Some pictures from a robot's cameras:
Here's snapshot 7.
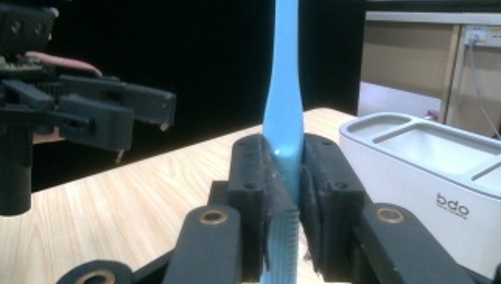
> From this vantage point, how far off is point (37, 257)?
33.5 cm.
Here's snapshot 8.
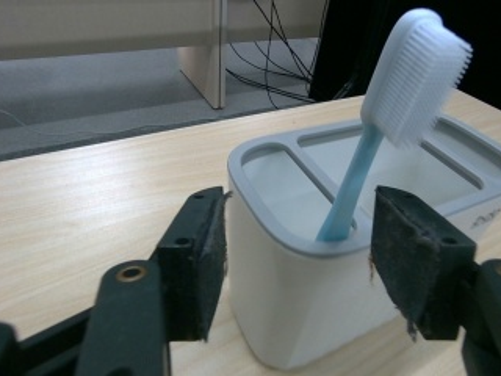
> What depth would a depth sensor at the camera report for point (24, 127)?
153.7 cm.
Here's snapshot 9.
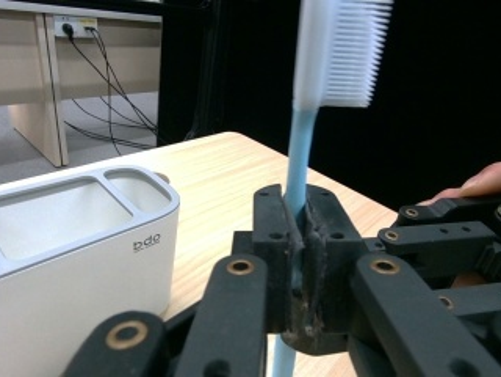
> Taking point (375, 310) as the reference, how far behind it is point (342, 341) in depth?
4.1 cm.
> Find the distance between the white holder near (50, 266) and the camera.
18.6 cm.
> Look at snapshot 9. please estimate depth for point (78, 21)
139.0 cm.
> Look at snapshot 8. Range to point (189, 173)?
32.4 cm.
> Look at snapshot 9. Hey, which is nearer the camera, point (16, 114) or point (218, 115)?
Point (218, 115).
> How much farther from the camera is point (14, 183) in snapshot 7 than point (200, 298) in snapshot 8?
16.3 cm.
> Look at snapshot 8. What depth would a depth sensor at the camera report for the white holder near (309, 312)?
14.2 cm.
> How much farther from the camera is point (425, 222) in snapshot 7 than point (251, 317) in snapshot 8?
5.0 cm.
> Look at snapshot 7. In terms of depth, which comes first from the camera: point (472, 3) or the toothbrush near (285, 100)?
The toothbrush near (285, 100).
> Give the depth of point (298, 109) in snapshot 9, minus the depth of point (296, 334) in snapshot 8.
-6.8 cm.
